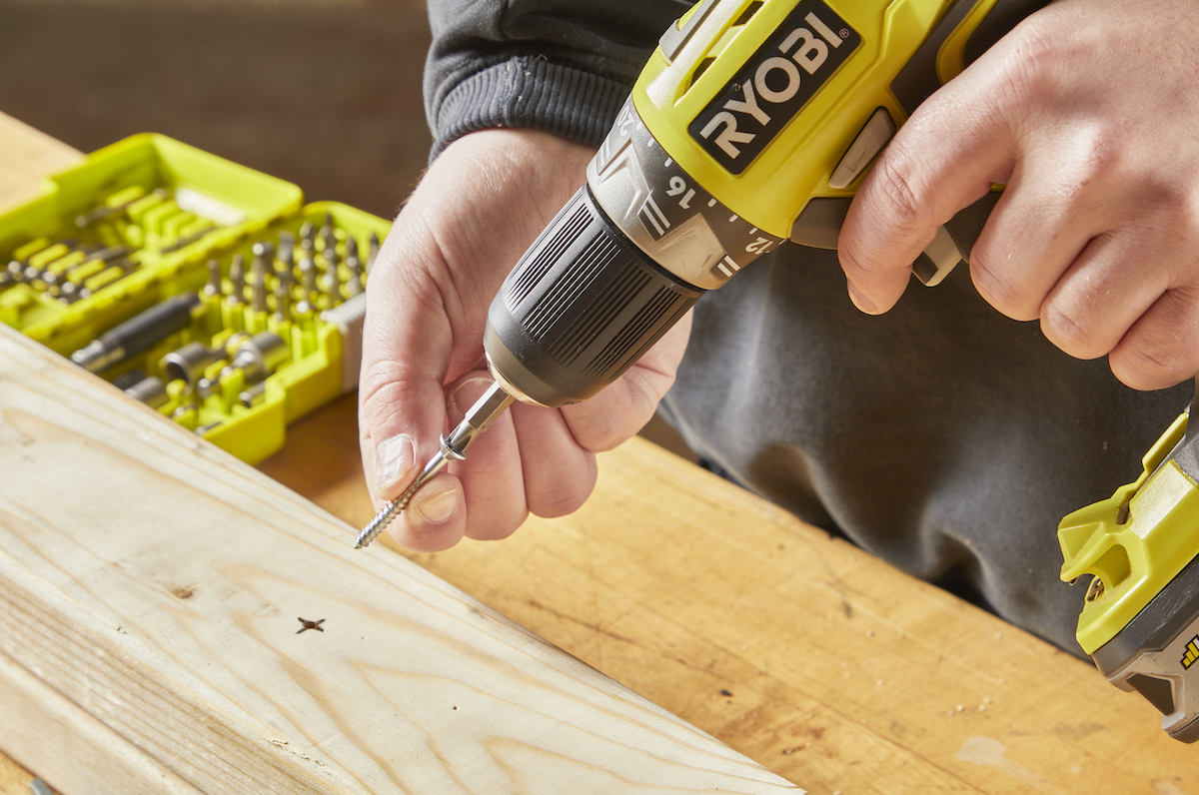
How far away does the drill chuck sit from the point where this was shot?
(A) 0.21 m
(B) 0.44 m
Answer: B
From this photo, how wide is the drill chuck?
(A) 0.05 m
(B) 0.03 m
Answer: A
